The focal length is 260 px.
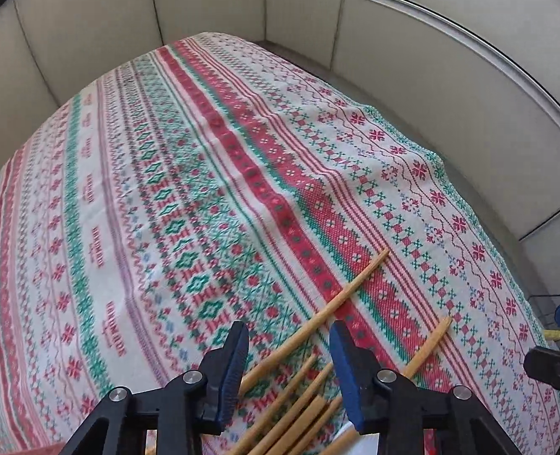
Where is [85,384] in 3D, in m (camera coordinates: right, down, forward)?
(-0.137, 0.100, 0.115)

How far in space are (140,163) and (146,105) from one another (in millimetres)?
103

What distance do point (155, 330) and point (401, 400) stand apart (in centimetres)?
14.0

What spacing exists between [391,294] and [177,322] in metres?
0.136

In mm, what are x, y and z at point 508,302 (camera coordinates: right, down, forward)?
(191, 55, 146)

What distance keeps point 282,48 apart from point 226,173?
0.937 metres

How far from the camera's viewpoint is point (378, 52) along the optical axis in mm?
540

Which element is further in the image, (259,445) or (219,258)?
(219,258)

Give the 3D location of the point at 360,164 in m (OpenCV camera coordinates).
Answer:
(0.062, -0.050, 0.191)

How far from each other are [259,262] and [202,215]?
58mm

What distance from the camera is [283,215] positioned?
0.172 metres

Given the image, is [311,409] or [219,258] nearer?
[311,409]

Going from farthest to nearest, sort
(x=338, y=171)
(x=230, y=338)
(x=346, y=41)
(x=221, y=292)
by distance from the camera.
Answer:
(x=346, y=41), (x=338, y=171), (x=221, y=292), (x=230, y=338)

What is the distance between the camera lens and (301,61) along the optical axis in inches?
32.37

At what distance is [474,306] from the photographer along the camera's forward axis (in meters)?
0.147

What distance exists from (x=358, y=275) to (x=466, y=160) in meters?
0.578

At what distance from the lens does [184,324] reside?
14.0 centimetres

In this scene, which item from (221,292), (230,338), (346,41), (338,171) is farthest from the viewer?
(346,41)

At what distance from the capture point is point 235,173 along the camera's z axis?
20.1 centimetres

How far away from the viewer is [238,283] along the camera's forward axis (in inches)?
6.05

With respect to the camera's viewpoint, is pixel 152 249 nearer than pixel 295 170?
Yes

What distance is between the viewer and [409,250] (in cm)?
16.7

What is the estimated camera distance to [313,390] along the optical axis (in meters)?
0.122
